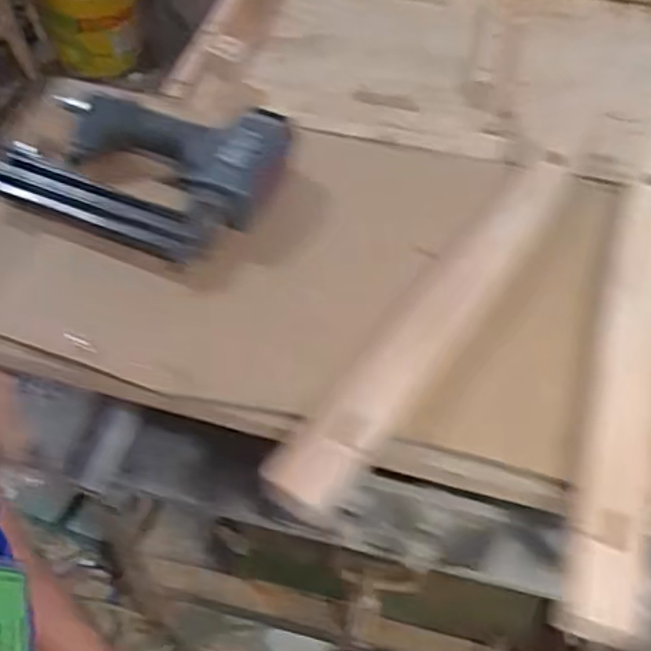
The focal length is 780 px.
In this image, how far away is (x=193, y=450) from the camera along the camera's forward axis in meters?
0.793

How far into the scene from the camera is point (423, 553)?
2.248ft

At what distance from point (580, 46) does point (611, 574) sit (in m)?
0.798

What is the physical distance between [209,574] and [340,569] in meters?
0.307

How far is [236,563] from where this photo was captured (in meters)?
1.490

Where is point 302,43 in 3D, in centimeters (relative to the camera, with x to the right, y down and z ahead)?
(-3.4, -40.8, 114.0)

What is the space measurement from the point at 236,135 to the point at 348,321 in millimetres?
195

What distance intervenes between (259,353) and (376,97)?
0.549 meters

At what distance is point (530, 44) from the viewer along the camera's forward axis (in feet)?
3.732

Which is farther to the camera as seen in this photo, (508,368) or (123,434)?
(123,434)

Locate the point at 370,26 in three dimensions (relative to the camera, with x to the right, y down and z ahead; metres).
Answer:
(0.068, -0.451, 1.193)

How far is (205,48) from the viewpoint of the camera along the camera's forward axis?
3.333 feet

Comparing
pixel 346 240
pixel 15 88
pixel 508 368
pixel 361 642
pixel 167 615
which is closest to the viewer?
pixel 508 368

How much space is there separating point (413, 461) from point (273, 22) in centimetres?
83.4

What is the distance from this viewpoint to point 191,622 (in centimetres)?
139.6

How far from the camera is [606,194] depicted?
688 mm

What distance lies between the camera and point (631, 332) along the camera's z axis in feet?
2.106

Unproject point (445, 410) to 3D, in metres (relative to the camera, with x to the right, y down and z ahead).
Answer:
(0.089, 0.064, 0.582)

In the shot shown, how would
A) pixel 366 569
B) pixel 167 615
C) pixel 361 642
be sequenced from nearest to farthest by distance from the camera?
pixel 366 569
pixel 361 642
pixel 167 615

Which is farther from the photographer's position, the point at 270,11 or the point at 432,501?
the point at 270,11

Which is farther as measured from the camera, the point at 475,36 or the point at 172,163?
the point at 475,36

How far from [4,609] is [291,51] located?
3.070 ft

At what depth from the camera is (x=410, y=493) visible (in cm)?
61.5
